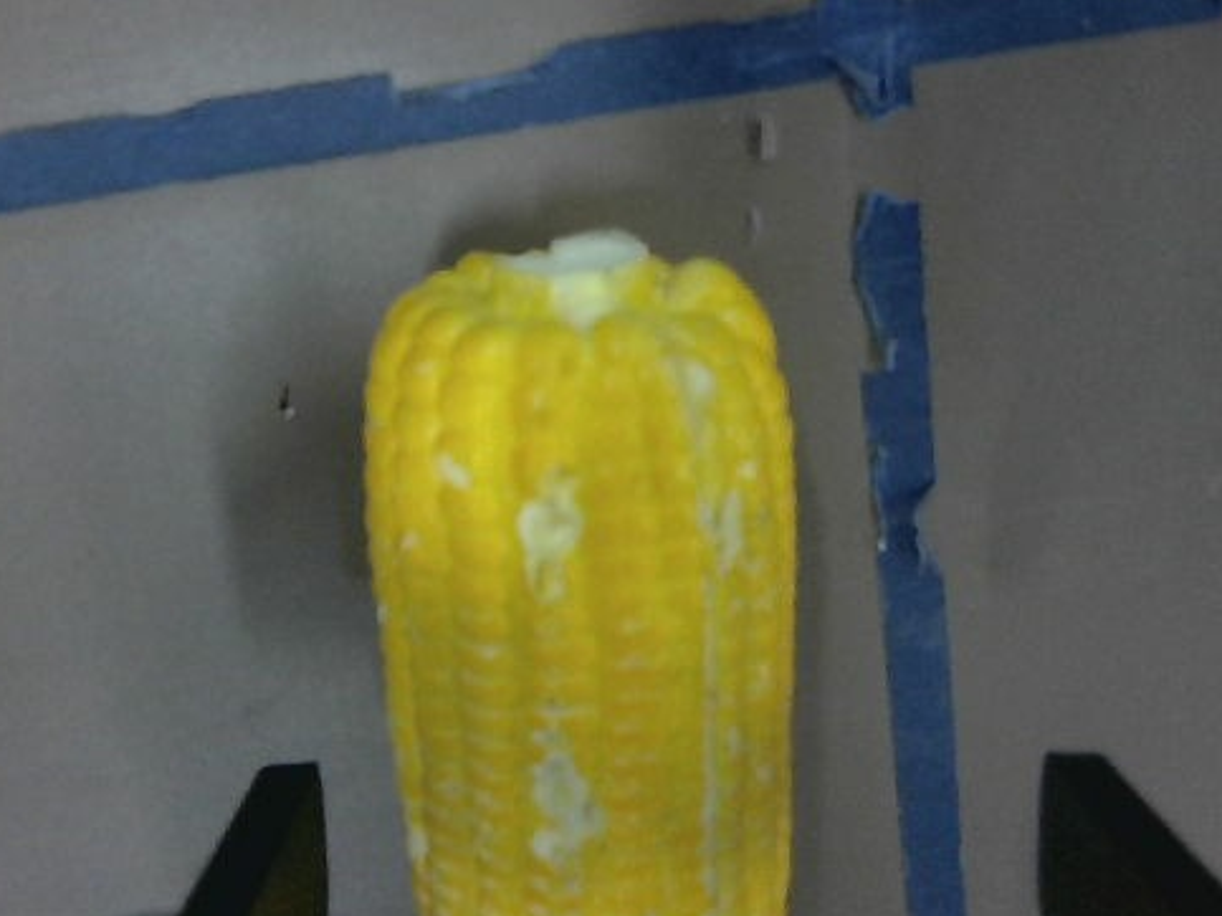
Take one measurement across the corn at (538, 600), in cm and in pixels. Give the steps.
Physical size ≈ 4.7 cm
Opposite edges: (378, 600), (790, 600)
Apparent size = 790 - 378 = 412 px
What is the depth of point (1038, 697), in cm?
18.4
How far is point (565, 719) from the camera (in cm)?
12.2
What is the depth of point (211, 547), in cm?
16.7
